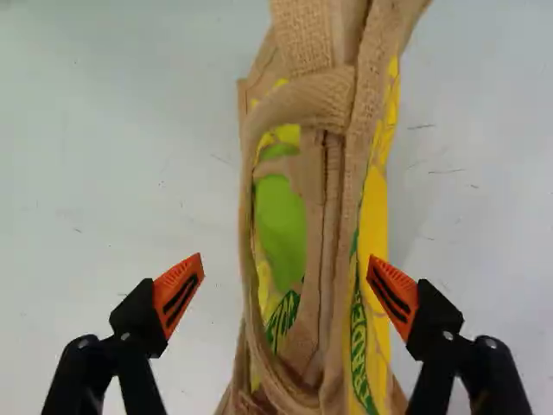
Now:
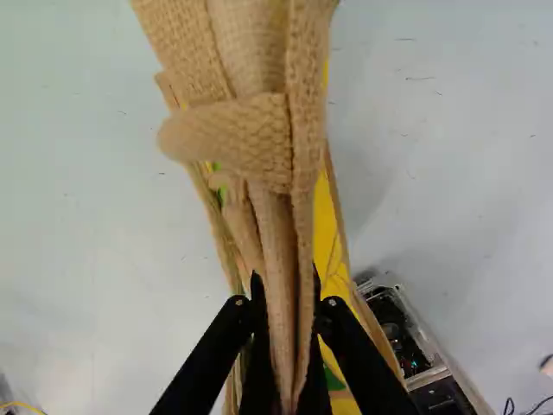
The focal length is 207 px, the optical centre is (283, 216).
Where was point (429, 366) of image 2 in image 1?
out of view
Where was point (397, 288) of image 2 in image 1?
out of view
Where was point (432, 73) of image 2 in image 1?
[468, 162]
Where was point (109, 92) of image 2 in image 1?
[61, 209]
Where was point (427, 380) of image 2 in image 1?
out of view
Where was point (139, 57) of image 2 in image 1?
[93, 170]
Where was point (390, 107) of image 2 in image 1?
[414, 207]
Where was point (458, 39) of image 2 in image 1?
[499, 117]
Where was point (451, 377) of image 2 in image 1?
out of view
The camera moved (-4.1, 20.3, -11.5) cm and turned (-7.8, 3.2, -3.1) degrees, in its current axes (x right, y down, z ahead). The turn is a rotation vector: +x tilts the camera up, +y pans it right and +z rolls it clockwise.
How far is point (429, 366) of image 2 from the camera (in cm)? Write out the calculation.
Match in image 1: out of view, so can't triangulate
Estimated depth ≈ 35.4 cm
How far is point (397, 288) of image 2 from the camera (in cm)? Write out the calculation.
Match in image 1: out of view, so can't triangulate
Estimated depth ≈ 52.1 cm
